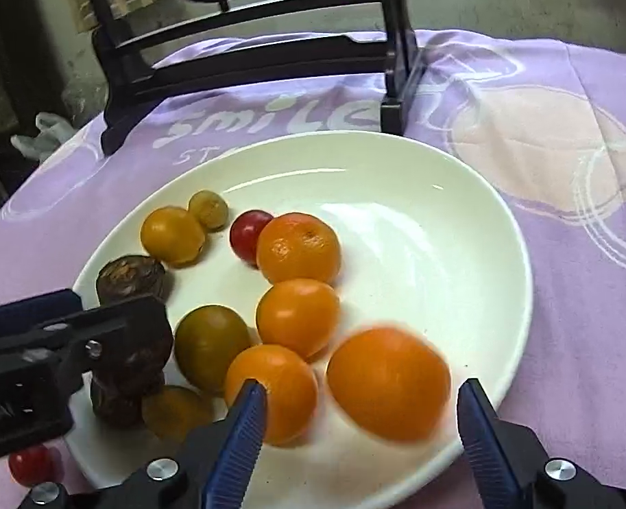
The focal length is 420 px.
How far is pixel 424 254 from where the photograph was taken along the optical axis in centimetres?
22.0

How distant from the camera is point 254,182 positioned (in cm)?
29.2

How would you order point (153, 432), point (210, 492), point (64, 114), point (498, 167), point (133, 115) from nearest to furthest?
point (210, 492) < point (153, 432) < point (498, 167) < point (133, 115) < point (64, 114)

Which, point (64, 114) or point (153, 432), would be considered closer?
point (153, 432)

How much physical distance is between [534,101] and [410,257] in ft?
0.661

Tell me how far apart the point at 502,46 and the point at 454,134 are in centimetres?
18.6

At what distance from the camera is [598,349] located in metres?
0.161

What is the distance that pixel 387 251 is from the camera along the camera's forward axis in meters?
0.229

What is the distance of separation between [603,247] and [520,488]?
0.187m

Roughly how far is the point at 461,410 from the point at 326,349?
0.308ft

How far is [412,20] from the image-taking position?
2.852 ft

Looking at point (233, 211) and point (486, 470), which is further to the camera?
point (233, 211)

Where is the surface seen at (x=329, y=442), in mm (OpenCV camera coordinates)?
(5, 77, 162)

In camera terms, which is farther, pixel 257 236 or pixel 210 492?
pixel 257 236

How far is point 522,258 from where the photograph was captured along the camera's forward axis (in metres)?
0.168

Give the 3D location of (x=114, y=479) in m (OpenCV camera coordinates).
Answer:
(-0.087, 0.092, 0.146)

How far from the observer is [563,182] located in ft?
0.781

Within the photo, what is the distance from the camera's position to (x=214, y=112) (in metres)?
0.427

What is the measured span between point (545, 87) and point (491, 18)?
0.651 meters

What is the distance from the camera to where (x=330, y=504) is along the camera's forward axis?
13.5 cm

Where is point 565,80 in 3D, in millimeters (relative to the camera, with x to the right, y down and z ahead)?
(224, -164, 312)

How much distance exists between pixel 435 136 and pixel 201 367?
240 millimetres

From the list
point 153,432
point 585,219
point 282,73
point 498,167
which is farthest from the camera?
point 282,73
